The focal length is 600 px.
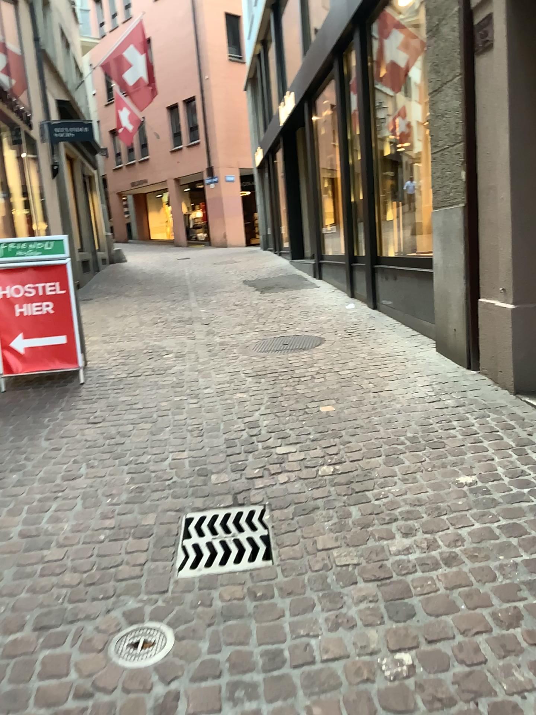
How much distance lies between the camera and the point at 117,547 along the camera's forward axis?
2.41 meters

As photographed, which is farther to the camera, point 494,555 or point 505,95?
point 505,95

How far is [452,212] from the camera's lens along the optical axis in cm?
431

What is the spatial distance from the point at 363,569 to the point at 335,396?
190 cm

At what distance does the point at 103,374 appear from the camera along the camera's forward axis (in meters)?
4.96

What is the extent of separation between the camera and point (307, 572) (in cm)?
213

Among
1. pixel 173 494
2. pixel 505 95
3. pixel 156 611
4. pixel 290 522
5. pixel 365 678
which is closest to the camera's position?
pixel 365 678

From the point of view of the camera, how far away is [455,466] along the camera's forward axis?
2.79 metres

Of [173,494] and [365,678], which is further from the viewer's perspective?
[173,494]

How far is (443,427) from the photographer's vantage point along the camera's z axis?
3.26 m

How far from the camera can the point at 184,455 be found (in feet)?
10.7

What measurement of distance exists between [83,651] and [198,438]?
5.64ft

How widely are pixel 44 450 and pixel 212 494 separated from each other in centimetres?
123

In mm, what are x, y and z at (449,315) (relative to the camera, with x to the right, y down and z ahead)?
(1352, -252, 4410)

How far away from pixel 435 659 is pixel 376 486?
41.8 inches

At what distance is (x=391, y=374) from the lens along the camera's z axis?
4.27 m

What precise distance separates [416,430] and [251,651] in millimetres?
1779

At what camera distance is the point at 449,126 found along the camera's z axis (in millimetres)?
4156

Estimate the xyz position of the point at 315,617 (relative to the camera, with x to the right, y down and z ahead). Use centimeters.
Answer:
(15, 85, 189)

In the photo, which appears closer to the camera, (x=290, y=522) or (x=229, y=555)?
(x=229, y=555)

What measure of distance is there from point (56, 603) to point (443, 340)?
11.2ft

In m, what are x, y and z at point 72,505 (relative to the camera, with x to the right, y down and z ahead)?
(-0.91, 0.73, 2.79)

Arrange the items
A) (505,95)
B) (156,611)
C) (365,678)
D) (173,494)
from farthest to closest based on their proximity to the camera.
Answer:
(505,95)
(173,494)
(156,611)
(365,678)
